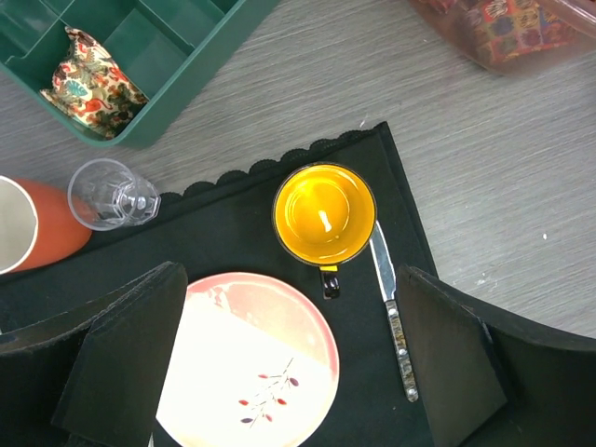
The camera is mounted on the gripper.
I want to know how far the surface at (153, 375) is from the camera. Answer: roughly 11.4 cm
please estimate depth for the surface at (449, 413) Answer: roughly 10.0 cm
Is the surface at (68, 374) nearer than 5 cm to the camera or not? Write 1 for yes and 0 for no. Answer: 0
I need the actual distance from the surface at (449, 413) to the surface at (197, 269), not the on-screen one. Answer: roughly 32.5 cm
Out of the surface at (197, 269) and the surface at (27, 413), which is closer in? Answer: the surface at (27, 413)
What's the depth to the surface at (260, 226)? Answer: roughly 38.8 cm
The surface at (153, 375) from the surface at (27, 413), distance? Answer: roughly 5.4 cm
